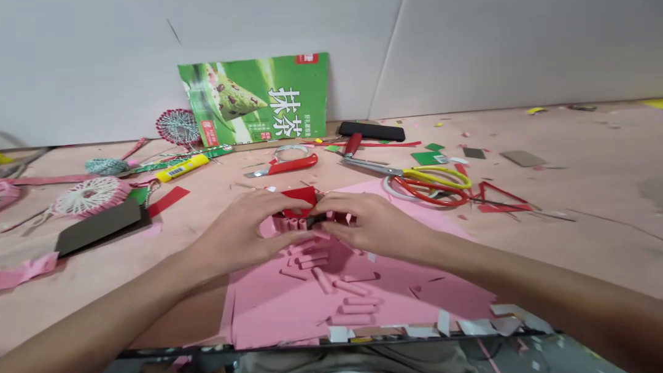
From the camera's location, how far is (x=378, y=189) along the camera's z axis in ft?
1.289

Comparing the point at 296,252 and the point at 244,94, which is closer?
the point at 296,252

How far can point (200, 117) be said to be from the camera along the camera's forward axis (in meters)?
0.417

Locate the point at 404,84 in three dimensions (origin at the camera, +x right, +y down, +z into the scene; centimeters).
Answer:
(17.6, -33.4, 49.9)

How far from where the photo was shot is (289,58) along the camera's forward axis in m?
0.387

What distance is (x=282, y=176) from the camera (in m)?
0.403

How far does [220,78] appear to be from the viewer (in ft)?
1.250

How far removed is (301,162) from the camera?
1.416ft

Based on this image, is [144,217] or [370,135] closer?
[144,217]

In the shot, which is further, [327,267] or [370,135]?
[370,135]

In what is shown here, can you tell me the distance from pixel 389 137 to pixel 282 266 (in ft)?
1.516

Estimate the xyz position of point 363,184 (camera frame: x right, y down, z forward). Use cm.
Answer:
(6.0, -0.6, 40.2)

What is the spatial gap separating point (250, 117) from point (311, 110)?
15.3 centimetres

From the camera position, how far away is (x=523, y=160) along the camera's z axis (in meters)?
0.486

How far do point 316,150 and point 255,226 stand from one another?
1.099 ft

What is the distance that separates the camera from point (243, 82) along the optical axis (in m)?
0.395

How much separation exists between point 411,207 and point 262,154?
0.353 metres

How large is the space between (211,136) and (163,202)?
0.245 m

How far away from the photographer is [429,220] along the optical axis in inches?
13.98

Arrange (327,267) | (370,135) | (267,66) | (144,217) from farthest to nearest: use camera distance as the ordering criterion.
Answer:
(370,135)
(267,66)
(144,217)
(327,267)

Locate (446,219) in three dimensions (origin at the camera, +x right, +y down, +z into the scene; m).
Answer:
(0.184, 0.070, 0.360)

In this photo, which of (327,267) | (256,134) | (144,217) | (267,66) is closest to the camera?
(327,267)

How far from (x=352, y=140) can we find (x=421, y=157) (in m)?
0.163
